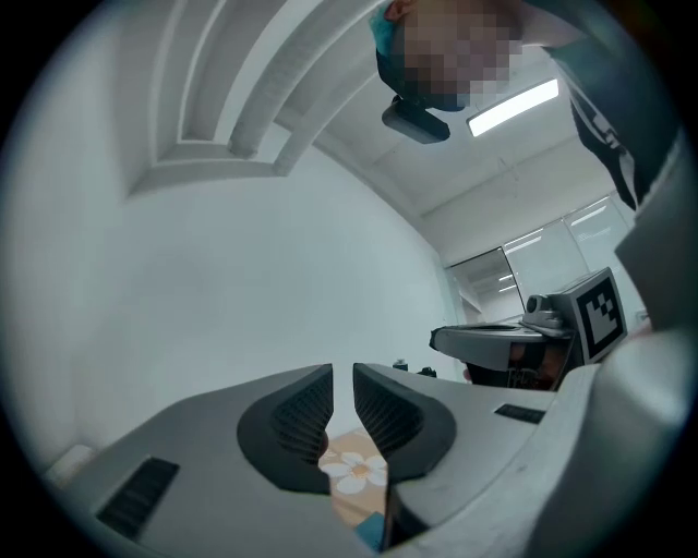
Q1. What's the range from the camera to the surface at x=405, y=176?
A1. The surface at x=405, y=176 sits about 228.8 centimetres away.

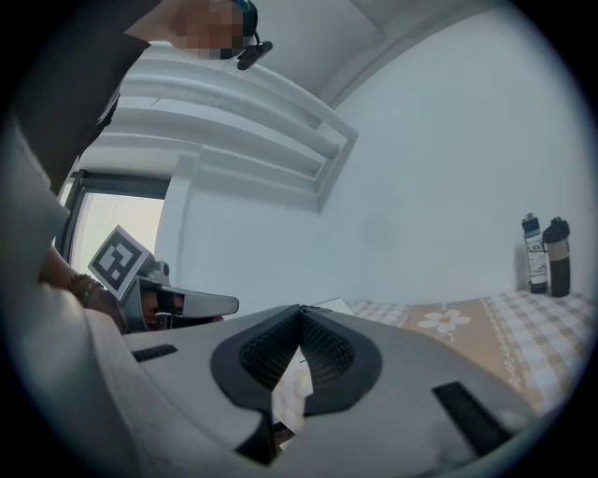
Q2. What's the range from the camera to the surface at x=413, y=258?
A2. The surface at x=413, y=258 sits about 56.6 centimetres away.

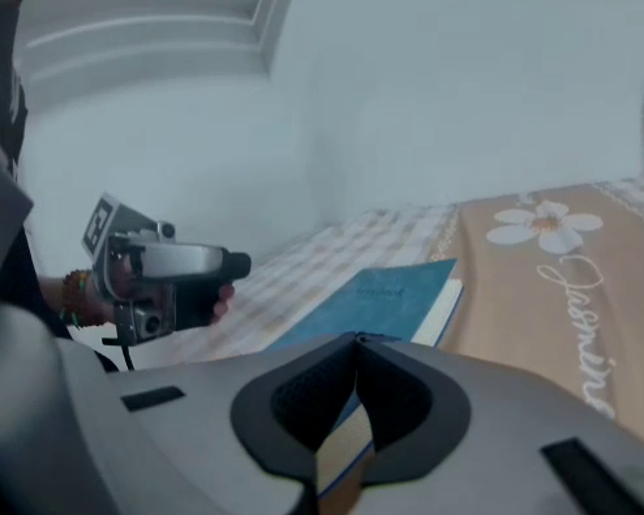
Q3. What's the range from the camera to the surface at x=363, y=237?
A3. The surface at x=363, y=237 sits about 45.0 centimetres away.

